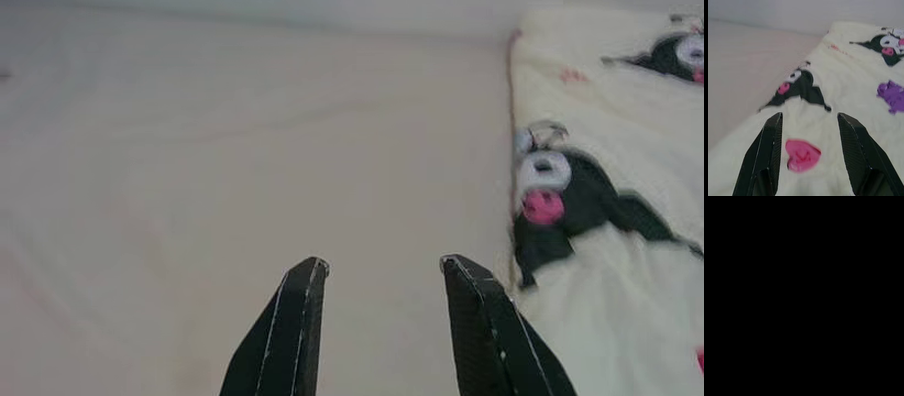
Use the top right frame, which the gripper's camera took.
the pink heart at (801, 154) width - 6 cm
the pink heart at (801, 154) camera distance - 31 cm
